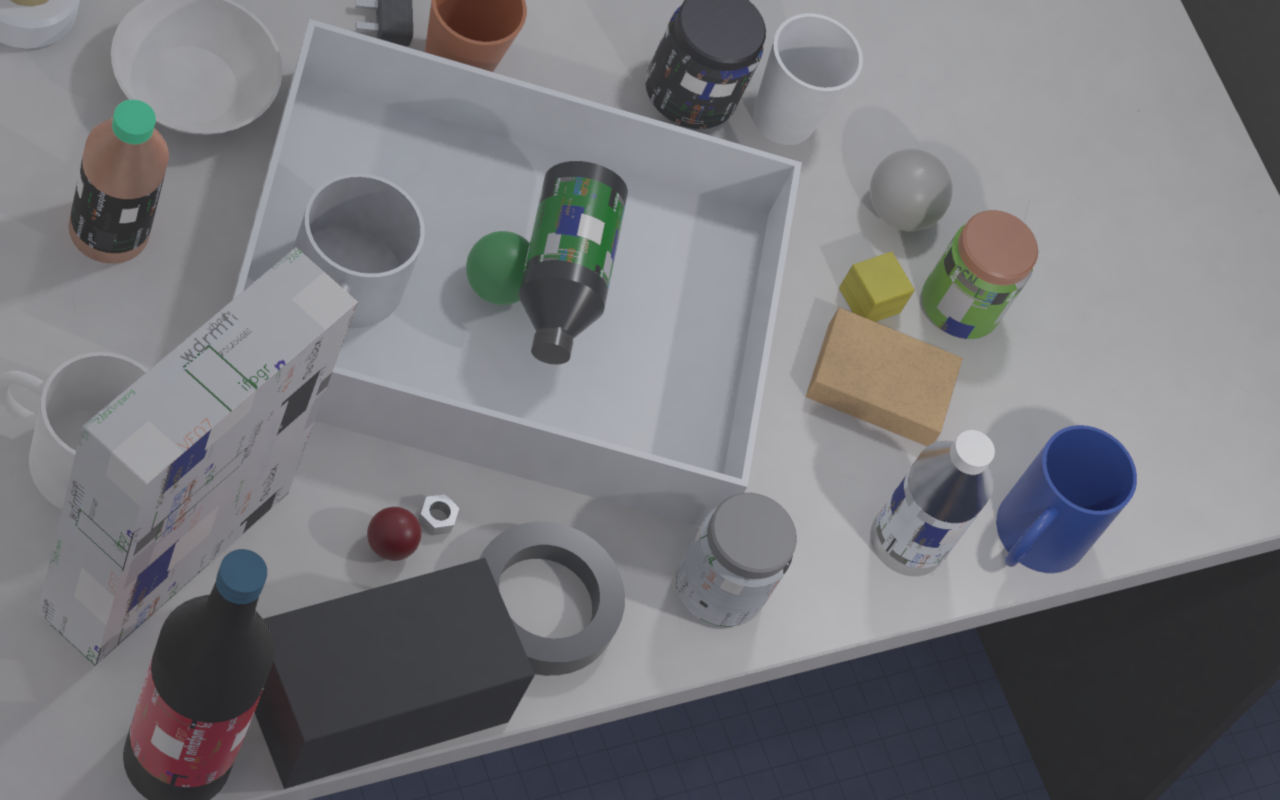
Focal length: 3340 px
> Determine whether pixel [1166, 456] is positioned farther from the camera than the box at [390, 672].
Yes
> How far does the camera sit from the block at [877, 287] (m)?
2.6
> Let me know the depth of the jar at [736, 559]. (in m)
2.4
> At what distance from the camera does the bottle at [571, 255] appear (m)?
2.5
